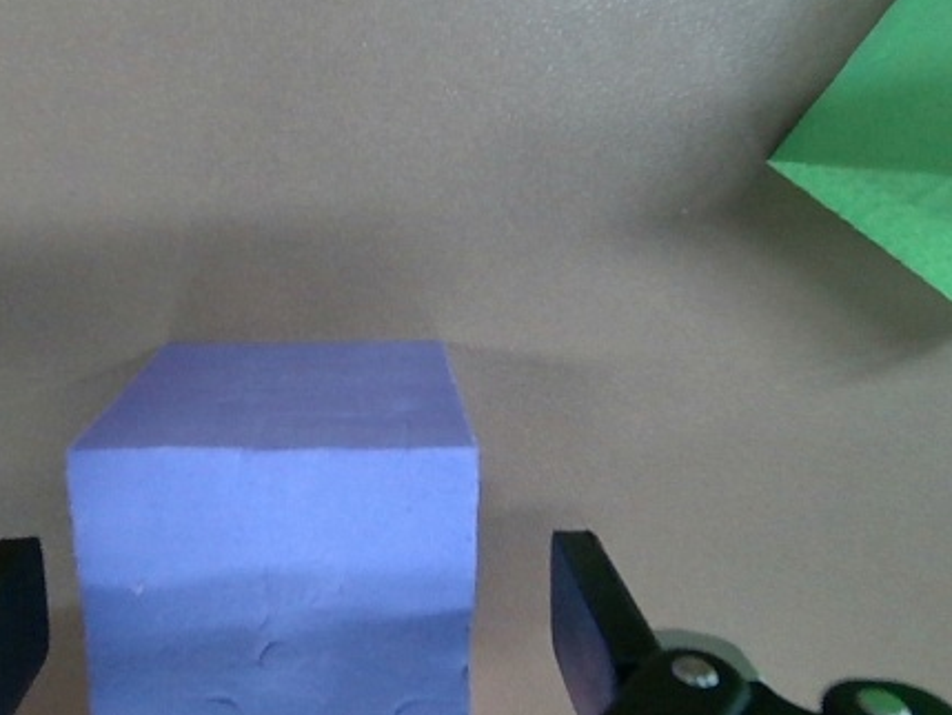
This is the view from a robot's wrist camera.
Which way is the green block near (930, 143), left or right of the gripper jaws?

Right

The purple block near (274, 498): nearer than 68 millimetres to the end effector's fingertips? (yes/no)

Yes

